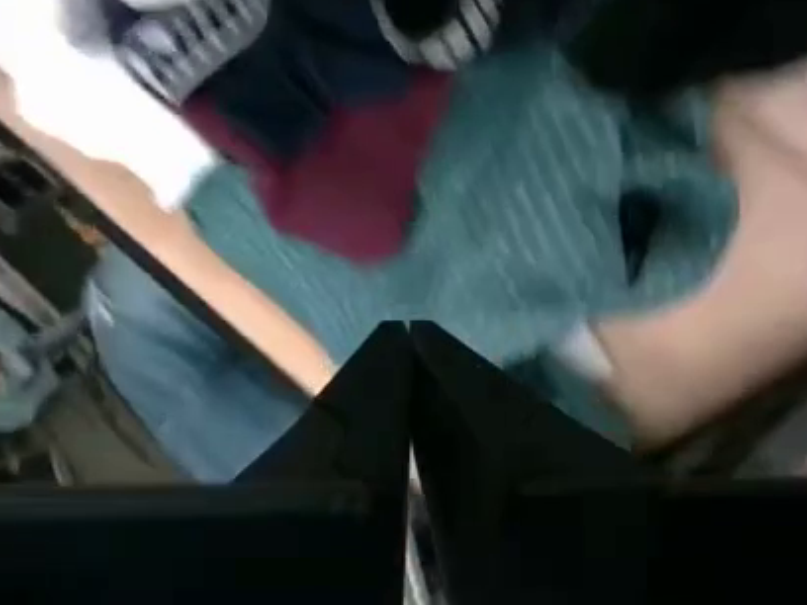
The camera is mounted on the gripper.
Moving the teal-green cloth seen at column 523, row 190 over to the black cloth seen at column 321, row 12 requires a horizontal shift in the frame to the left.
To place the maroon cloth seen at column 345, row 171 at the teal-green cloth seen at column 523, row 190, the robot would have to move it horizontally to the right in the image.
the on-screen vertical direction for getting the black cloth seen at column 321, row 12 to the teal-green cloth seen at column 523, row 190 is down
